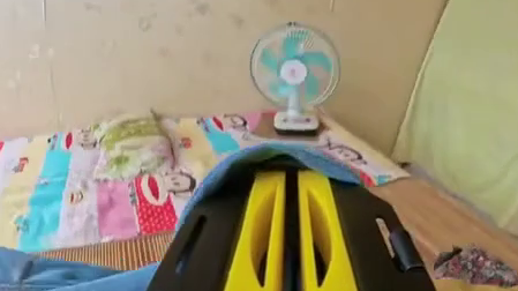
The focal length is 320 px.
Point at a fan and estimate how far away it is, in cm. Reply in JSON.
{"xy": [295, 66], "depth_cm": 99.0}
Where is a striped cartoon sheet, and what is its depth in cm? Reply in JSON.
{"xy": [19, 193], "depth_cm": 67.6}
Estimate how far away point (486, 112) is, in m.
1.186
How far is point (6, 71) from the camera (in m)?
0.823
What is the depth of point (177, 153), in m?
0.941
